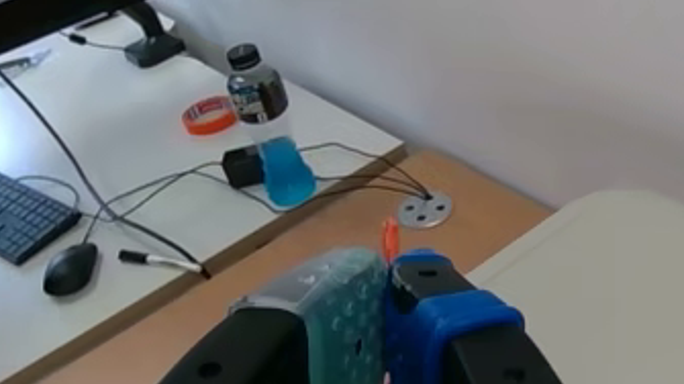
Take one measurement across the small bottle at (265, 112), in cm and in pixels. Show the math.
Real size ≈ 22.8 cm
Edge pixels: (239, 45), (301, 204)
Apparent size = √((301 − 239)² + (204 − 45)²) = 171 px
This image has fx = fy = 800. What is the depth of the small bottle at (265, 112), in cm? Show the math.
Distance = focal length × real size ÷ apparent size = 800 × 22.8 ÷ 171 = 106.7 cm
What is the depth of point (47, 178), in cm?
127.0
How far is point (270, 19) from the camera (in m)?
1.346
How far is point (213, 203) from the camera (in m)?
1.136
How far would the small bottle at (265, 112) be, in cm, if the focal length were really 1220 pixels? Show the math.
Distance = focal length × real size ÷ apparent size = 1220 × 22.8 ÷ 171 = 162.7 cm
